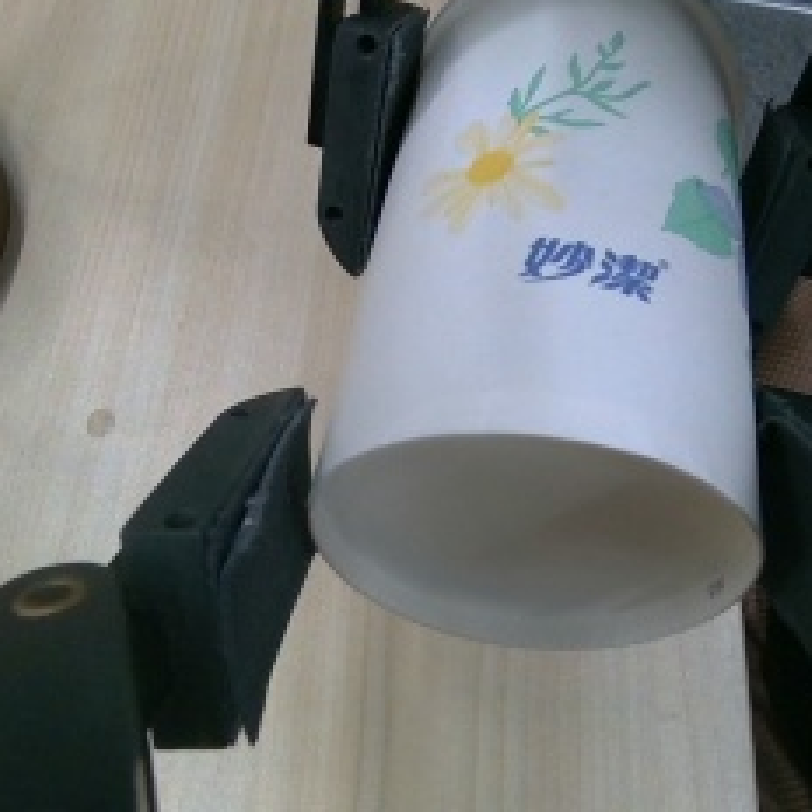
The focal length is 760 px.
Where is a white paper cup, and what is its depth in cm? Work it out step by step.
Location: (533, 495)
Endpoints: (358, 309), (743, 309)
Size in the image = 743 - 358 = 385 px
Physical size: about 4.6 cm
Distance from the camera = focal length * physical size / size in the image = 760 * 4.6 / 385 = 9.1 cm
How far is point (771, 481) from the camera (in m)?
0.085
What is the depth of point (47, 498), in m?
0.162
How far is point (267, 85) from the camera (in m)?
0.209
